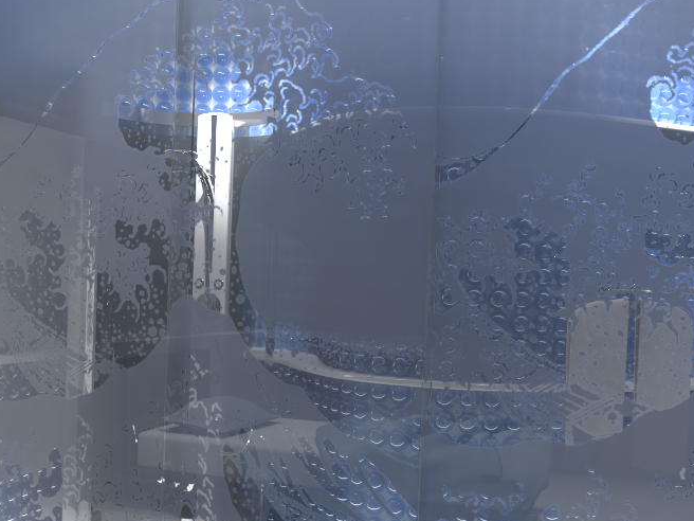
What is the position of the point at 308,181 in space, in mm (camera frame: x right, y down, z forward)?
(-148, -300, 3614)

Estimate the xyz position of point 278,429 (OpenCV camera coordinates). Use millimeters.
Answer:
(-266, 657, 3619)

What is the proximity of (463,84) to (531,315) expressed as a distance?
0.86 metres

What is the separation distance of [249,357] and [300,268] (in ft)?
1.34

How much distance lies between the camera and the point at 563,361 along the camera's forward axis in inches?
129

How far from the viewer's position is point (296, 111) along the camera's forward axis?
11.9ft

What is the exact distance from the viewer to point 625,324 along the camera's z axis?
10.6ft

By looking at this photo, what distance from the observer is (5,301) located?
4046mm

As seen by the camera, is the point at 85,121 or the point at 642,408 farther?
the point at 85,121

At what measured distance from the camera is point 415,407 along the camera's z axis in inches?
136

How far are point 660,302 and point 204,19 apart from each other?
2041mm

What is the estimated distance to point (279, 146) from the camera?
365 cm

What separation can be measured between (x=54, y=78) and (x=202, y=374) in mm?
1412

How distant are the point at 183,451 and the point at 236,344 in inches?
19.5

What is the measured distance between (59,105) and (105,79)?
239 millimetres

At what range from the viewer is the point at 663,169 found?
3.20m

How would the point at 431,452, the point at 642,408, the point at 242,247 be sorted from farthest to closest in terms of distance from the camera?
the point at 242,247 > the point at 431,452 > the point at 642,408

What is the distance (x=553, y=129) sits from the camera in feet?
10.9

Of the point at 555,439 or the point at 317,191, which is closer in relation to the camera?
the point at 555,439

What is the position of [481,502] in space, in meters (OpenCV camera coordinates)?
(0.49, 0.87, 3.35)

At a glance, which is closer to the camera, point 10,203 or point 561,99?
point 561,99

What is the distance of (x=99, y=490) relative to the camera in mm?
3882

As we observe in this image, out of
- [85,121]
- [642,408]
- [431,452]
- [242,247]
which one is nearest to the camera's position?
[642,408]
